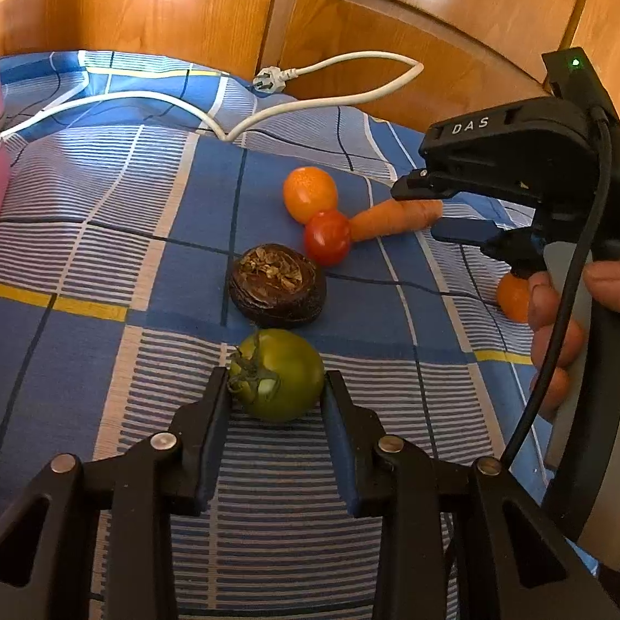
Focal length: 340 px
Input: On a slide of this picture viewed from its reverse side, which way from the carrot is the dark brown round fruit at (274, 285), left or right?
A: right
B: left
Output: A
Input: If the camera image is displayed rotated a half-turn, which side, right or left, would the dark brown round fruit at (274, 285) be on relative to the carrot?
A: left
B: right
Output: B
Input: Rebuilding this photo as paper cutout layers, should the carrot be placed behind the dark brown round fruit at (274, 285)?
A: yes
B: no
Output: A
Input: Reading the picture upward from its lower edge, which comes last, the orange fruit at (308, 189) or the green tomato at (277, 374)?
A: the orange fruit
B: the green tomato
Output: A
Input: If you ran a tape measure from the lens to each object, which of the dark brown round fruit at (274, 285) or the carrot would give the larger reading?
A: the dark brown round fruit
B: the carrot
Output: B
